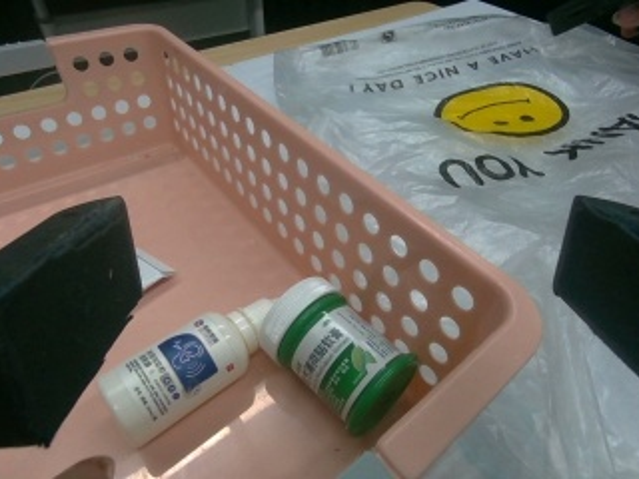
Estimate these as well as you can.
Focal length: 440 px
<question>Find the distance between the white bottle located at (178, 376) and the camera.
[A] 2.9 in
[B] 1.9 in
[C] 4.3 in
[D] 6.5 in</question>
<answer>[D]</answer>
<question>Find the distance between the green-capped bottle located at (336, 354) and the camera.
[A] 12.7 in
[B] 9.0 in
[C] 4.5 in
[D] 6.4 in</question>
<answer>[D]</answer>
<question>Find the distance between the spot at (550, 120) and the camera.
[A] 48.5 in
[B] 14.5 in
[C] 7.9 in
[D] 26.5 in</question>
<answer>[B]</answer>
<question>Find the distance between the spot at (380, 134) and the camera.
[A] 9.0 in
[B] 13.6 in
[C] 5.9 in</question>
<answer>[B]</answer>
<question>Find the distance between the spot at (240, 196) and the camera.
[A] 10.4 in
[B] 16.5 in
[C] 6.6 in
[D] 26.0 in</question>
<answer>[A]</answer>
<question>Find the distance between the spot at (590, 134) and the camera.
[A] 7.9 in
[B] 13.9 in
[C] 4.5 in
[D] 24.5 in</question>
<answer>[B]</answer>
